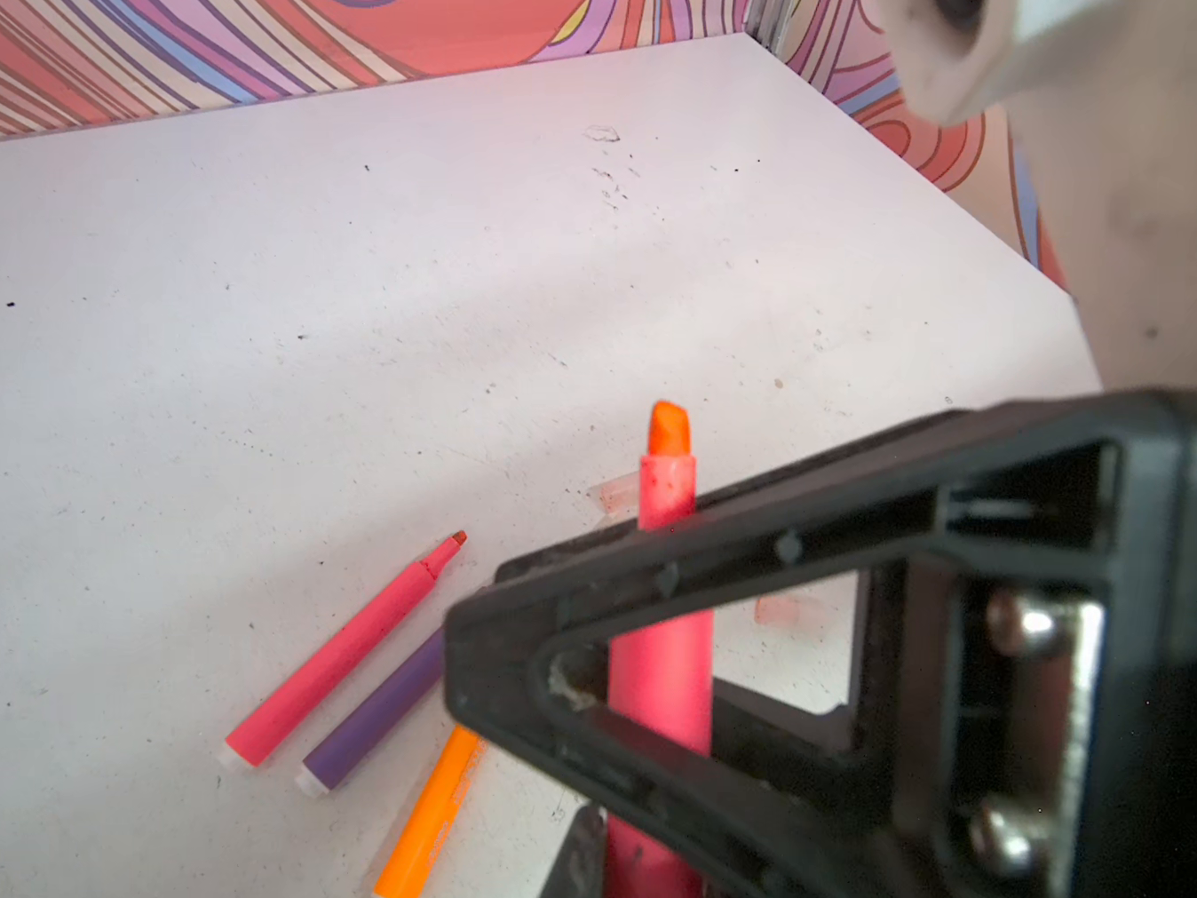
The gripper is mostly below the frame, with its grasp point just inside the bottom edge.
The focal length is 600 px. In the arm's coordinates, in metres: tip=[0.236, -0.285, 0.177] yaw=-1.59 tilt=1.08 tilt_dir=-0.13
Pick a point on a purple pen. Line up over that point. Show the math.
Purple pen: at (346, 746)
Spot straight below the gripper: (647, 849)
Offset right in the image ≈ -0.086 m
Offset up in the image ≈ 0.048 m
Image right, in the arm's axes = (cos(yaw), sin(yaw)) = (cos(-1.59), sin(-1.59)) = (-0.019, -1.000)
Image up, in the arm's axes = (-sin(yaw), cos(yaw)) = (1.000, -0.019)
Move = offset right · image right + offset up · image up = -0.086 · (-0.019, -1.000) + 0.048 · (1.000, -0.019) = (0.050, 0.085) m
New position = tip + move = (0.236, -0.285) + (0.050, 0.085) = (0.286, -0.200) m
Distance to move = √(0.050² + 0.085²) = 0.099 m
Lined up before moving (within 0.02 m)? 0.099 ≥ 0.02, so no
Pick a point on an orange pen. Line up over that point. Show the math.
Orange pen: at (417, 850)
Spot straight below the gripper: (647, 849)
Offset right in the image ≈ -0.053 m
Offset up in the image ≈ 0.016 m
Image right, in the arm's axes = (cos(yaw), sin(yaw)) = (cos(-1.59), sin(-1.59)) = (-0.019, -1.000)
Image up, in the arm's axes = (-sin(yaw), cos(yaw)) = (1.000, -0.019)
Move = offset right · image right + offset up · image up = -0.053 · (-0.019, -1.000) + 0.016 · (1.000, -0.019) = (0.017, 0.053) m
New position = tip + move = (0.236, -0.285) + (0.017, 0.053) = (0.253, -0.232) m
Distance to move = √(0.017² + 0.053²) = 0.056 m
Lined up before moving (within 0.02 m)? 0.056 ≥ 0.02, so no
